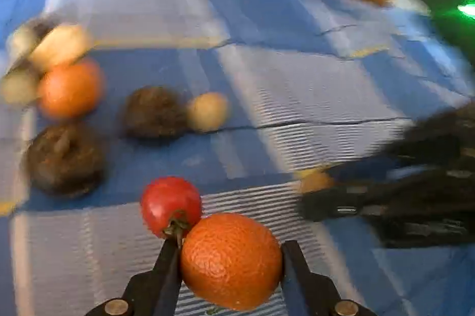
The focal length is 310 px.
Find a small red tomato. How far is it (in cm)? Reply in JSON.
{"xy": [171, 206], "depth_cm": 12.6}
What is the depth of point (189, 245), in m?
0.112
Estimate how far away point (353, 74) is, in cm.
33.1
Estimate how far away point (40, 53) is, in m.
0.186
